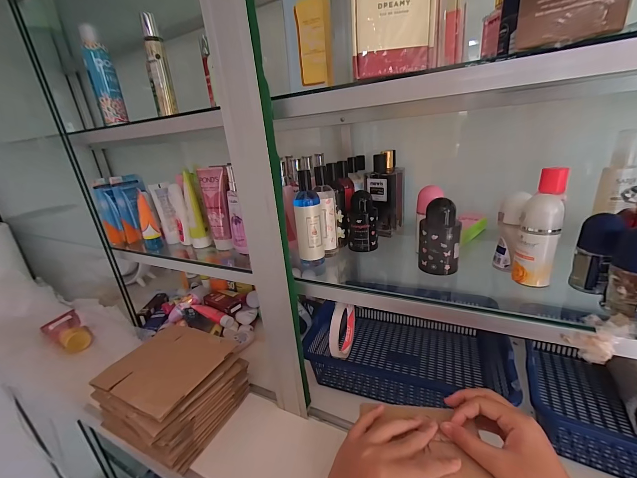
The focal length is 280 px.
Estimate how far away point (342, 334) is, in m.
0.412
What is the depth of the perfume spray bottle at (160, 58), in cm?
51.4
